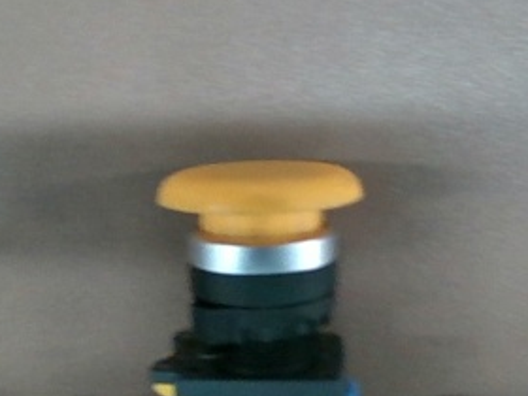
**Question:** What is the longest dimension of the yellow cap, in metres?
**Answer:** 0.038

